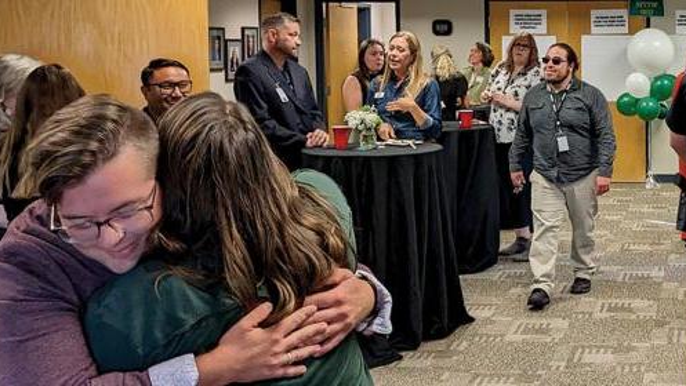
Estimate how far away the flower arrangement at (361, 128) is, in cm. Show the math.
Endpoints: (363, 106), (363, 150)
Physical size ≈ 20.2 cm
Size in the image = 150 − 106 = 44 px
Focal length ≈ 1120 px
Depth = focal length × physical size ÷ size in the image = 1120 × 20.2 ÷ 44 = 514.2 cm
